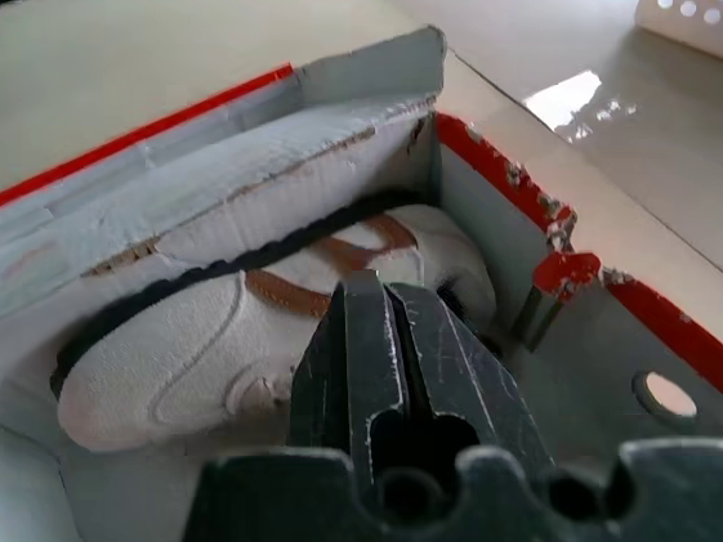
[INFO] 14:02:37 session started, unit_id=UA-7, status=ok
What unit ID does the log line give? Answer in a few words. UA-7
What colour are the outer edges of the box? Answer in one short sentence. The outer edges of the box are red.
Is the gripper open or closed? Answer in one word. Closed
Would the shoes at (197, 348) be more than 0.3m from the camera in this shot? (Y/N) N
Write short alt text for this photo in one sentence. A dark gripper reaches over a pale shoe lying in a worn cardboard box.
